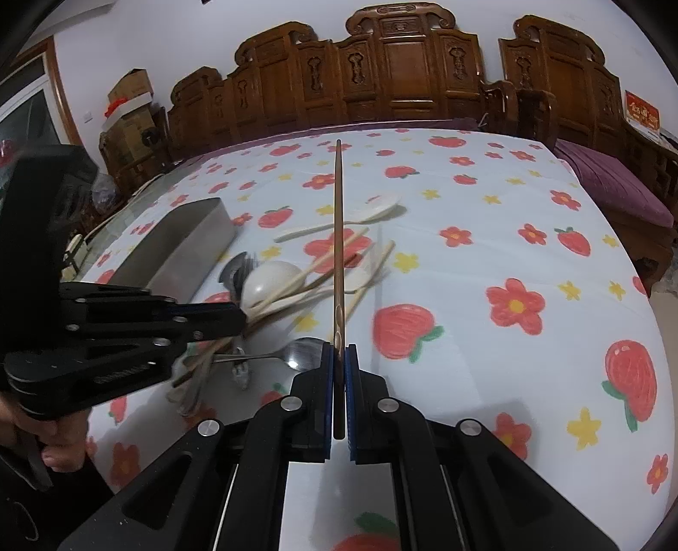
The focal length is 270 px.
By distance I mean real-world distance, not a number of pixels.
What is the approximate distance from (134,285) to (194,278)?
0.120 meters

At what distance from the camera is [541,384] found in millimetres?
130

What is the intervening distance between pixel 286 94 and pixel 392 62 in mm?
589

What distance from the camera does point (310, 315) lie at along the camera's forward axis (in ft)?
0.710

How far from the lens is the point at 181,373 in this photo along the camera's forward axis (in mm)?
194

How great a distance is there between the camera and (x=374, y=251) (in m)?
0.258

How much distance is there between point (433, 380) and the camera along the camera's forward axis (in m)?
0.156

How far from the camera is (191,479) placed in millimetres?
42

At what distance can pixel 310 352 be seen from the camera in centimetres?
18.4

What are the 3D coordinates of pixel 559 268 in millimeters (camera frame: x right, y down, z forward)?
(216, -10, 193)

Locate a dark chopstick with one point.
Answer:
[338, 238]

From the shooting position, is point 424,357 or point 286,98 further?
point 286,98

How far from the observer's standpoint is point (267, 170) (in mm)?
508

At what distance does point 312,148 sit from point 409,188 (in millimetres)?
321

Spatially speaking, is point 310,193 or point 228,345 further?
point 310,193

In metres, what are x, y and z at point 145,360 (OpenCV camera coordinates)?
(-0.076, 0.032, 0.079)

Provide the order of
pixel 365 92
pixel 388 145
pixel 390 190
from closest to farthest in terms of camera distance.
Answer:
pixel 390 190 < pixel 388 145 < pixel 365 92

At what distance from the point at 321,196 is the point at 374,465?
0.330m
